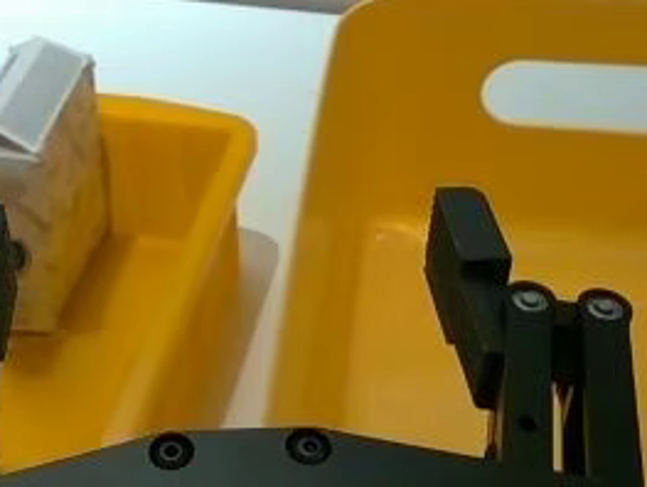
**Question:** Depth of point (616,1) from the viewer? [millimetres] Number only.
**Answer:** 377

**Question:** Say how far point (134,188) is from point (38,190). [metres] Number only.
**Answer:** 0.086

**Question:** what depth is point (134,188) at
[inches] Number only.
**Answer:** 16.6

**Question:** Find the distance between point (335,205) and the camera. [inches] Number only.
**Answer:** 15.9

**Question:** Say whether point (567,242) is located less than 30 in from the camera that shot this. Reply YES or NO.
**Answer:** YES

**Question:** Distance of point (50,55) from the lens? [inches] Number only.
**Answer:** 13.9

